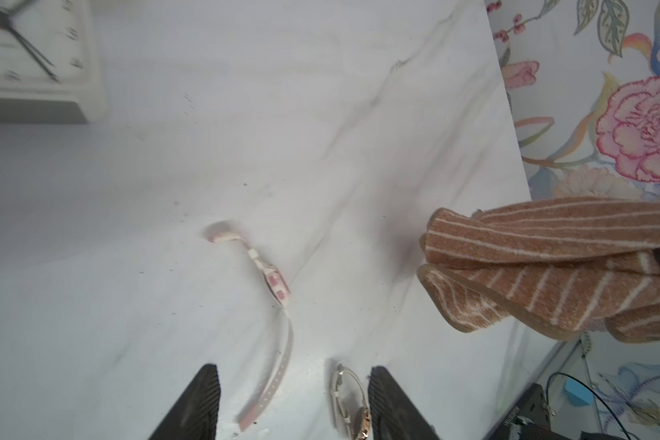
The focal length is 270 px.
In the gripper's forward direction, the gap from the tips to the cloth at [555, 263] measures 9.6 cm.
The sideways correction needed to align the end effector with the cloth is 17.4 cm right.
